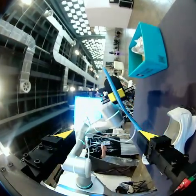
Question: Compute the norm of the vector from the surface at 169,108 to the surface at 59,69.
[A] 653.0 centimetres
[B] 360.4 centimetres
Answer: A

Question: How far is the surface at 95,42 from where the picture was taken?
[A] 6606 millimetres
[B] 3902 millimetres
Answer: A

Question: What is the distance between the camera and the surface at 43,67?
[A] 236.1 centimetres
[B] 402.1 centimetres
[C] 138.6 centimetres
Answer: B

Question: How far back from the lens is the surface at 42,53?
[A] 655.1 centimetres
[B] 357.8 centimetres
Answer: B

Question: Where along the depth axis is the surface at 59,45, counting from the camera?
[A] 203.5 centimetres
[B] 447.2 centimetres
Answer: B

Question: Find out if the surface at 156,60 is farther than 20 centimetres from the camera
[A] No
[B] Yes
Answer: B

